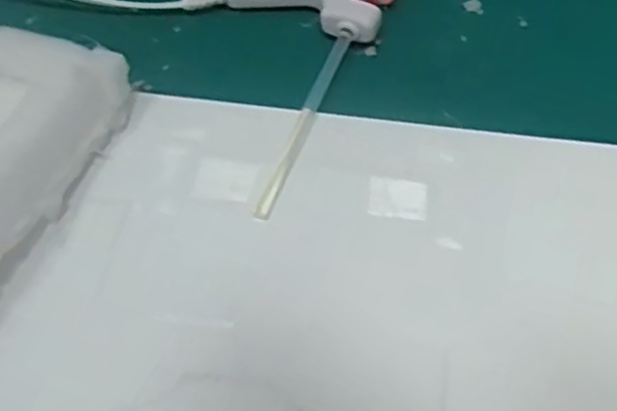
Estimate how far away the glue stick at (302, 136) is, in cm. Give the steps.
Opposite edges: (344, 35), (259, 219)
Real size ≈ 11.5 cm
Size in the image = √((344 − 259)² + (219 − 35)²) = 203 px
Focal length ≈ 740 px
Distance = focal length × real size ÷ size in the image = 740 × 11.5 ÷ 203 = 41.9 cm
